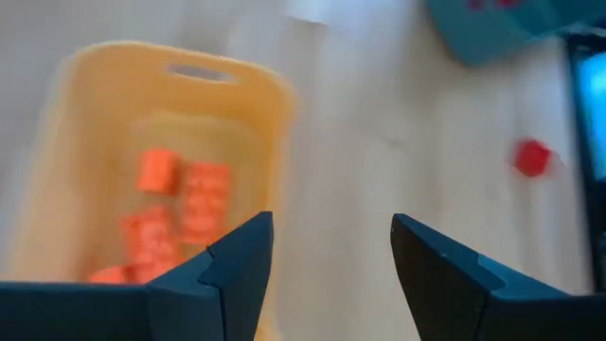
Consider two statements: the orange block @ x=158, y=170 is to the right of the small red block @ x=533, y=152, and the orange block @ x=158, y=170 is to the left of the small red block @ x=533, y=152. Which statement fails, the second claim or the first claim?
the first claim

If the small red block @ x=533, y=152 were picked up and set down right beside the orange block @ x=158, y=170, would it have moved mostly toward the camera or away from the camera?
toward the camera

In a list sorted by decreasing x-coordinate, would an object exactly at the image centre come before or after the small red block @ x=533, y=152?
after

If the orange block @ x=158, y=170 were dragged vertically to the bottom of the photo, would the bottom-left quarter contain it?
yes

